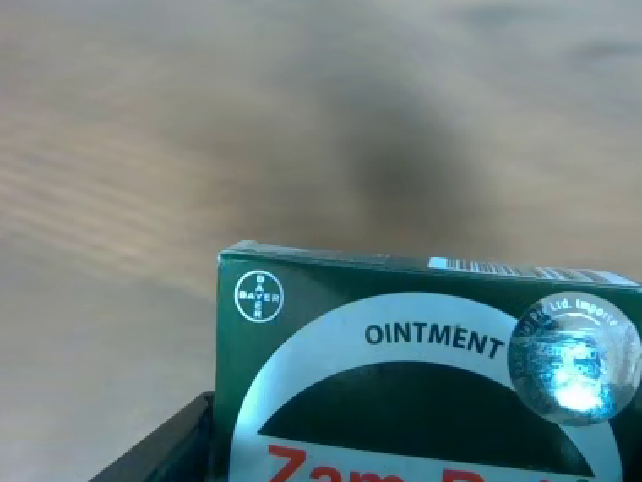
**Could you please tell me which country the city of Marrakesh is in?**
Morocco

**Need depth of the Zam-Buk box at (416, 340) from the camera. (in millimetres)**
77 mm

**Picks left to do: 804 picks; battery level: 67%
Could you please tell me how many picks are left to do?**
There are 804 picks left to do.

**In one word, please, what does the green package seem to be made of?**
Cardboard

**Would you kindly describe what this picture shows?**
A dark green Bayer ointment box with red lettering and a shiny round sticker is seen close up against a blurry grey and brown background.

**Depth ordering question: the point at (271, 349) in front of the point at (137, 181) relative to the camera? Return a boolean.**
true

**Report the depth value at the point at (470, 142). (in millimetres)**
362 mm

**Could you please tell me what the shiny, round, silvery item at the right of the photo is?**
A holographic sticker

